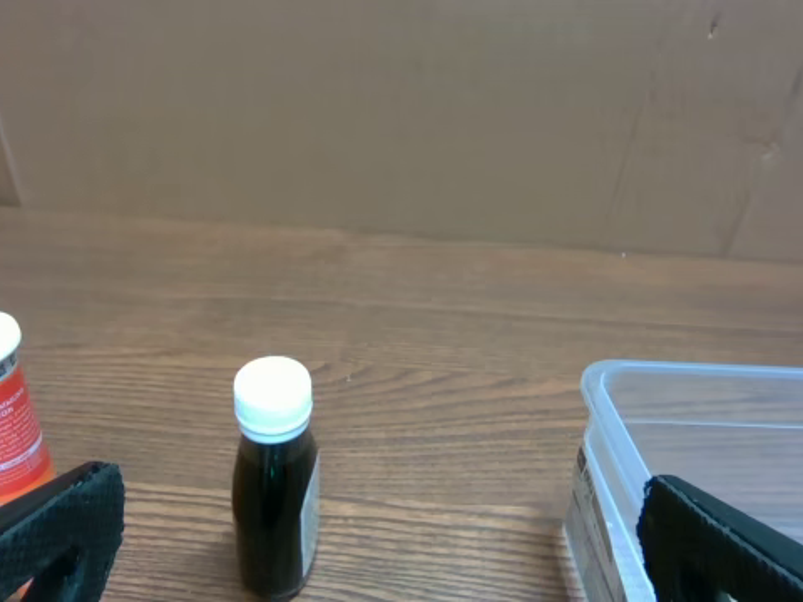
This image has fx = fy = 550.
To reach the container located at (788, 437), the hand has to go right.
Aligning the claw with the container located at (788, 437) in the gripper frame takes 206 mm to the right and 108 mm down.
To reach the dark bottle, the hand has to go left.
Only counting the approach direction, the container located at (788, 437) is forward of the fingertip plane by 143 mm.
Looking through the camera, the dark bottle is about 205 mm away.
